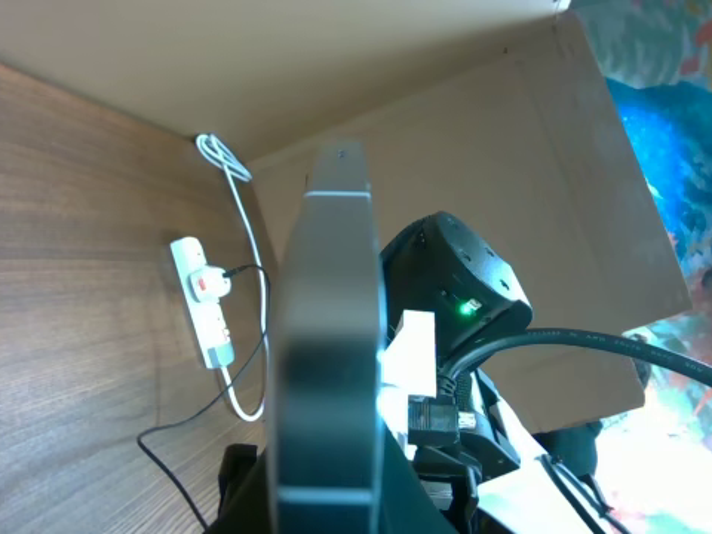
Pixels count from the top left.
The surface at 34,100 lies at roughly 21.4in from the camera.
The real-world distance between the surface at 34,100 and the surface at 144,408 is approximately 15.1in.
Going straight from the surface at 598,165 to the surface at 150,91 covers 32.6in.
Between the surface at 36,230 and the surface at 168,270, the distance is 8.6in.
